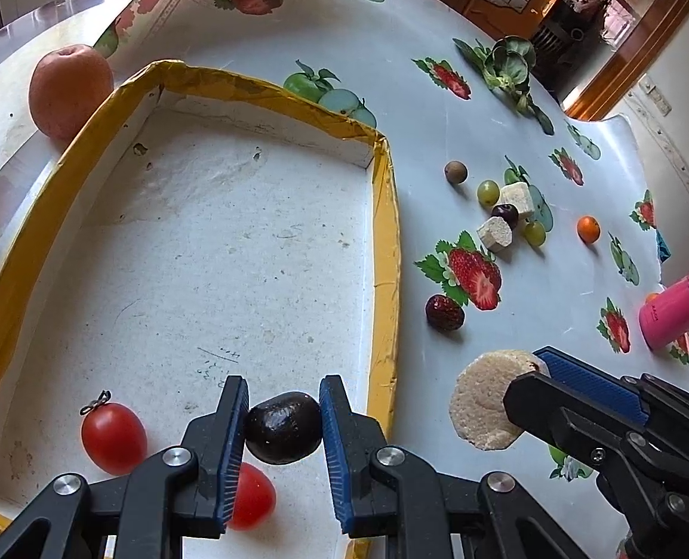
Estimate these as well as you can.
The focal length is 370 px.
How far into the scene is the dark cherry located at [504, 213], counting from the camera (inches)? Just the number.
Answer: 12.8
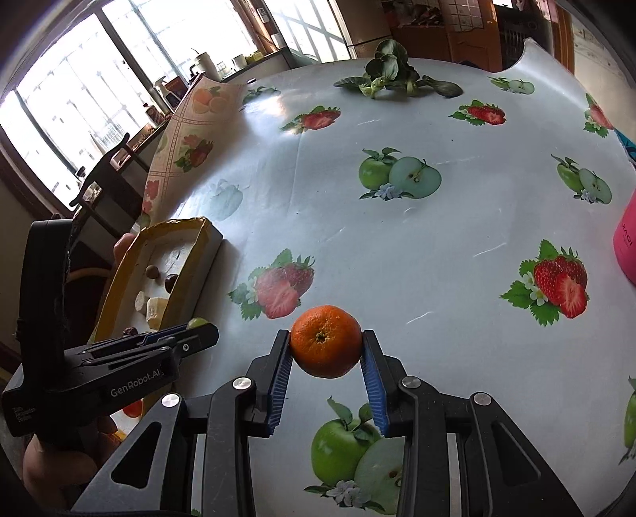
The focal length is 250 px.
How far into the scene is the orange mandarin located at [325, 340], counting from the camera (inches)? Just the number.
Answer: 4.0
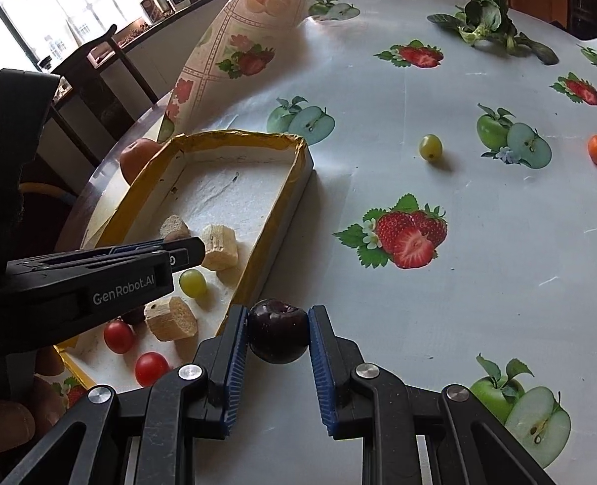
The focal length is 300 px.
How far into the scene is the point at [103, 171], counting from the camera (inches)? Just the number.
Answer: 21.6
